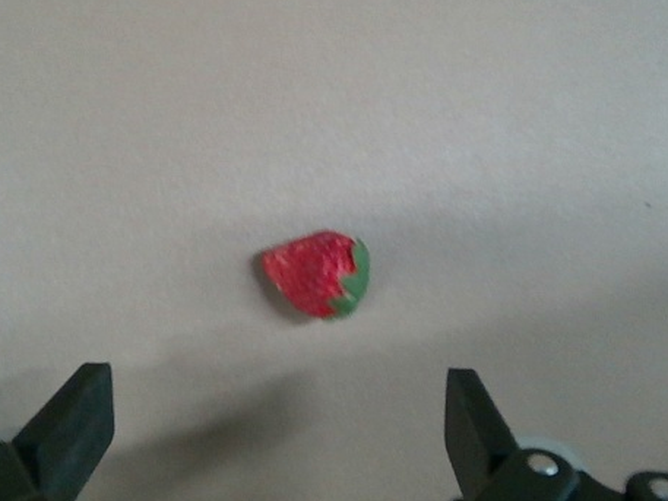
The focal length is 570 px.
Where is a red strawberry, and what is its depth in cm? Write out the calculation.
Location: (319, 270)
Edges: (266, 274), (367, 274)
Size in pixels = 367 − 266 = 101 px
Actual size ≈ 3.5 cm
Depth = focal length × actual size ÷ size in pixels = 570 × 3.5 ÷ 101 = 19.8 cm
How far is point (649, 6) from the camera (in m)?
0.283
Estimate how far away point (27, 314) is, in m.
0.183
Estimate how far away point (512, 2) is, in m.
0.259
